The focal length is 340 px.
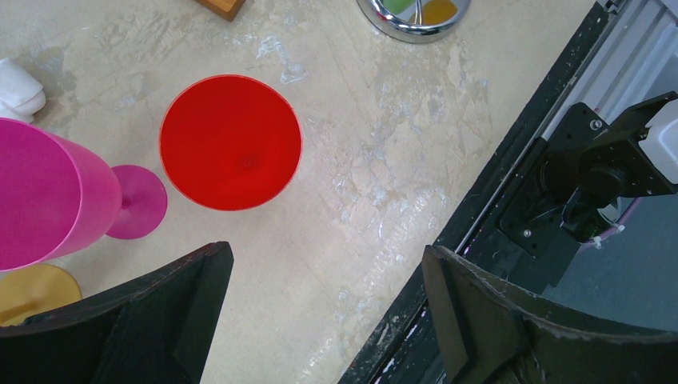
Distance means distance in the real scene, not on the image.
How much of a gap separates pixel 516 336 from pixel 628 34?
581 mm

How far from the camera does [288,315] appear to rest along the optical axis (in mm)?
370

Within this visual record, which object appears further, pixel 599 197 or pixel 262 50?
pixel 262 50

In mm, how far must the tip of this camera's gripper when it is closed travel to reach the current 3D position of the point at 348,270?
244

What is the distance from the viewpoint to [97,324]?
2.64 inches

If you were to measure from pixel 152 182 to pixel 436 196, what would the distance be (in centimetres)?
31.0

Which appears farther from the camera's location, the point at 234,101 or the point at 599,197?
the point at 599,197

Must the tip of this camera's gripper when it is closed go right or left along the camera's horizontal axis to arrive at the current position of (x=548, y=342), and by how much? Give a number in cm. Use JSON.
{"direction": "right", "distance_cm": 4.4}

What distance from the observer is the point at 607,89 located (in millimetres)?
453

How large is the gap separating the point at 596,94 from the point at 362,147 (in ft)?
1.079

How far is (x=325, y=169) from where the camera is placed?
0.384m

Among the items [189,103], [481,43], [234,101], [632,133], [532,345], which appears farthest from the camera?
[481,43]

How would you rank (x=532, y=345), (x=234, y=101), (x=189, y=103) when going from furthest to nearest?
(x=234, y=101) → (x=189, y=103) → (x=532, y=345)

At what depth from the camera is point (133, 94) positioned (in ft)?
1.147

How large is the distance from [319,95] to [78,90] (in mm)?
243

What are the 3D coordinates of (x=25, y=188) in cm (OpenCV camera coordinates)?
(-22.1, -0.5, 23.6)

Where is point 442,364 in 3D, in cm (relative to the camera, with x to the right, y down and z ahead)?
(11.3, 19.5, 39.3)

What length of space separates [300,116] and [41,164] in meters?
0.227

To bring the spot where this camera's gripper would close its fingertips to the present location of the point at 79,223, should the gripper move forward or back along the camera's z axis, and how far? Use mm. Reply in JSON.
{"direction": "forward", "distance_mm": 44}

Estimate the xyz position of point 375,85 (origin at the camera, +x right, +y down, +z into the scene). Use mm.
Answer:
(36, -127, 398)

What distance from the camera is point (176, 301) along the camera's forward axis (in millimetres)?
99

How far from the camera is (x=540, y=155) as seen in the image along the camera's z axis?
423 mm

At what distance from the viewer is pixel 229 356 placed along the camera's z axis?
35.8 centimetres

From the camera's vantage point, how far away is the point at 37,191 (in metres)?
0.246

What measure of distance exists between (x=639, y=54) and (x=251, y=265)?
1.889ft

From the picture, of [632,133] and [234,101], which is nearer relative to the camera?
[234,101]

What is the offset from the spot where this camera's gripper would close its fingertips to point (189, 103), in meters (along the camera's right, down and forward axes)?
(-0.087, -0.081, 0.063)
